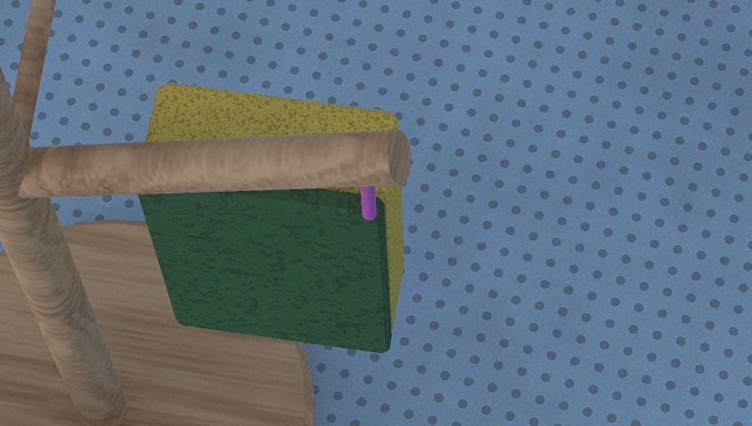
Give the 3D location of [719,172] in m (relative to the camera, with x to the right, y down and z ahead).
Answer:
(0.123, -0.014, 0.764)

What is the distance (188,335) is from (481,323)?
0.10m

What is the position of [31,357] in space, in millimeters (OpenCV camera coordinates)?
(-117, 49, 725)

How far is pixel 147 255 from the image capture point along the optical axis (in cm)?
73.9

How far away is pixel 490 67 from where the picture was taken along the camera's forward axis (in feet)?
2.57

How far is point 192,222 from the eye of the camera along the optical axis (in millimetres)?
553

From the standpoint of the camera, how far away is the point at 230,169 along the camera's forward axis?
1.683 feet

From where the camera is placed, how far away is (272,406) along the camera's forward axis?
71.5cm

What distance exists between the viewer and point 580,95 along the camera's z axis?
0.78 metres

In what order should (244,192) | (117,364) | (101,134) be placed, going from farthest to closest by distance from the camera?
(101,134)
(117,364)
(244,192)

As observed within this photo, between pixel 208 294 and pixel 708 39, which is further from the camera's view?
pixel 708 39

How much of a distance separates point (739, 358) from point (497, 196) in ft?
0.34

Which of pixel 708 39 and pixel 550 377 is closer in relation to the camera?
pixel 550 377

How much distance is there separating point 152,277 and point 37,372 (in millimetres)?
51

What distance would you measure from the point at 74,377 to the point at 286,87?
0.16 meters

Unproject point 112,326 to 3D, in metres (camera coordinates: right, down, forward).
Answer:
(-0.090, 0.039, 0.729)

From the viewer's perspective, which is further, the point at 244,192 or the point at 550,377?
the point at 550,377

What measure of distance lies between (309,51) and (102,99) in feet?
0.26

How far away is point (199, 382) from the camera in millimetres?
720

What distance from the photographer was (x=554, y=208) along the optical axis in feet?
2.49

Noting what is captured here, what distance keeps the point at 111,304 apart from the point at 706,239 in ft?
0.69

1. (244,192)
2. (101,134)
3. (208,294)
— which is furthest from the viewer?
(101,134)

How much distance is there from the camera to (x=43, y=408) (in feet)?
2.35
